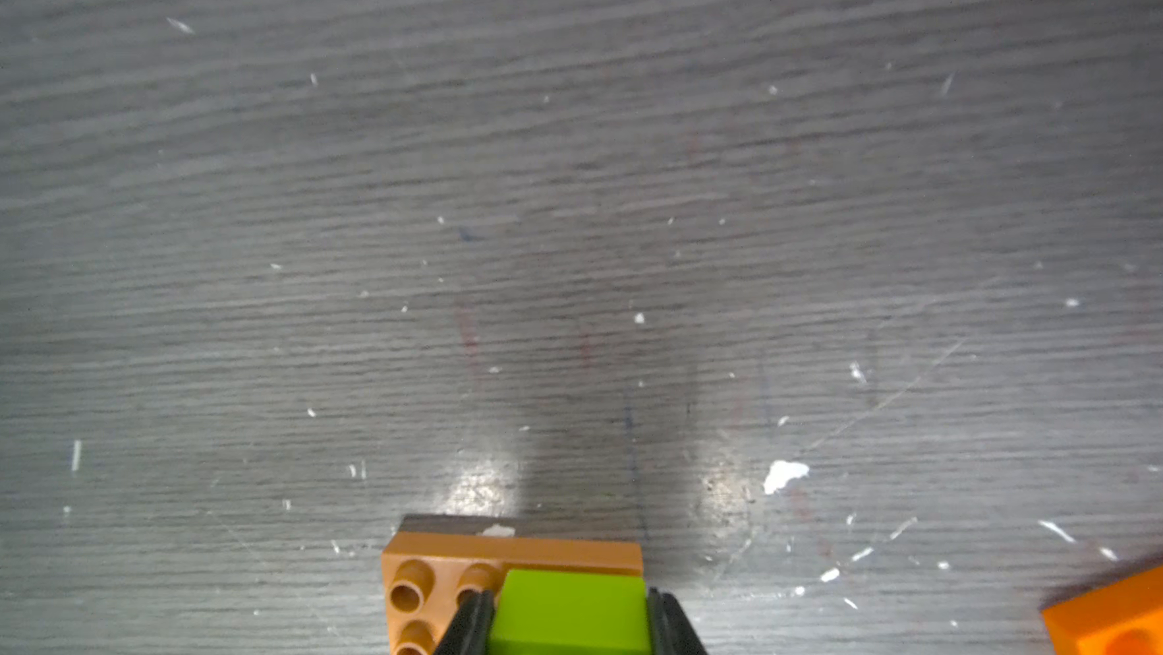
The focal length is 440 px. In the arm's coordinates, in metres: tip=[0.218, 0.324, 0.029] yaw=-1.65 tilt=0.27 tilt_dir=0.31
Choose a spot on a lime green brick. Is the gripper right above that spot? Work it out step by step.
Lime green brick: at (568, 644)
Spot straight below the gripper: (587, 614)
Error right in the image: about -0.002 m
Error up in the image: about 0.008 m (measured in the arm's xy plane; from this camera angle, the point appears below the landing spot)
Image right, in the arm's axes = (cos(yaw), sin(yaw)) = (cos(-1.65), sin(-1.65)) = (-0.079, -0.997)
Image up, in the arm's axes = (-sin(yaw), cos(yaw)) = (0.997, -0.079)
Move = error right * image right + error up * image up = -0.002 * (-0.079, -0.997) + 0.008 * (0.997, -0.079) = (0.008, 0.001) m
Goal = tip + move = (0.218, 0.324) + (0.008, 0.001) = (0.226, 0.325) m
Distance to move = sqrt(0.008^2 + 0.001^2) = 0.008 m
Lined up (within 0.02 m)? 0.008 < 0.02, so yes
